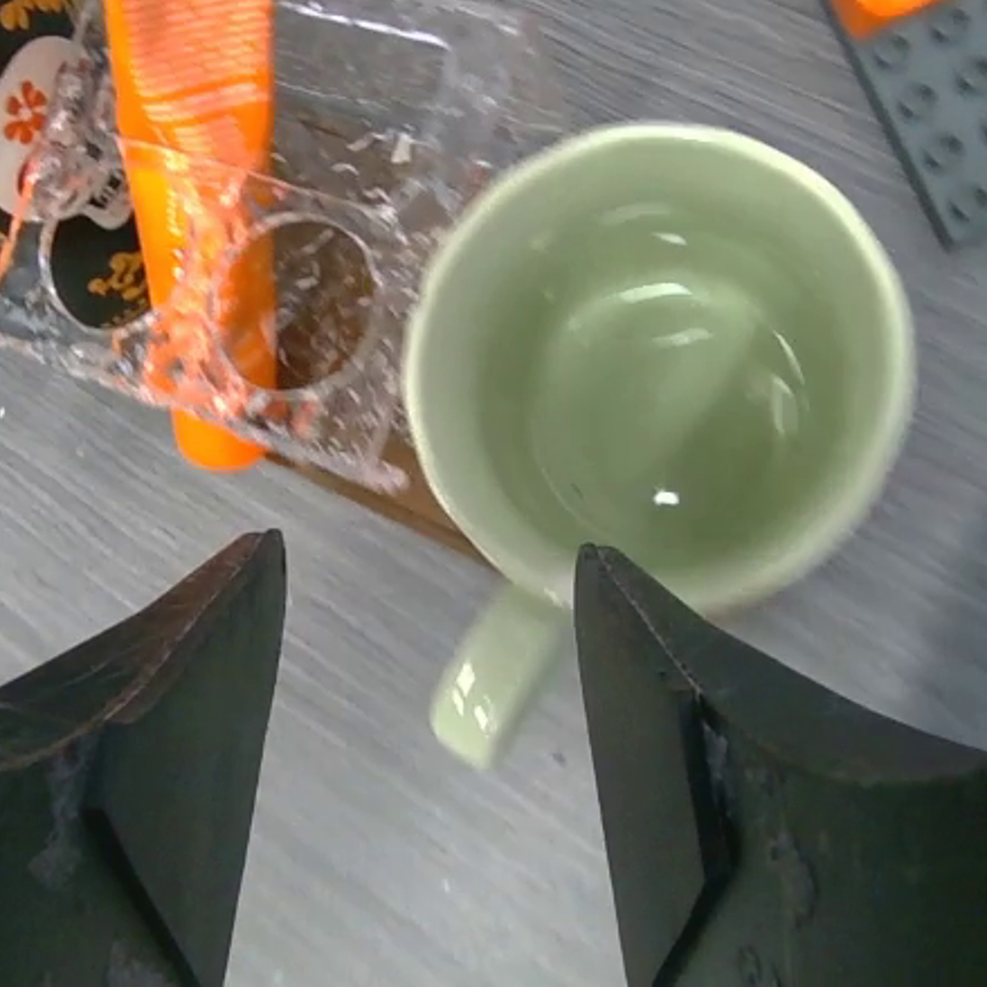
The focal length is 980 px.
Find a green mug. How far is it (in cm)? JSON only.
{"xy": [664, 358], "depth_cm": 25.5}
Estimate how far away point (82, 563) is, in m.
0.327
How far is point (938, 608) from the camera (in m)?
0.257
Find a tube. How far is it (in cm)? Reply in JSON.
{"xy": [192, 131], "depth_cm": 20.5}
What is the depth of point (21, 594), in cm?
33.2
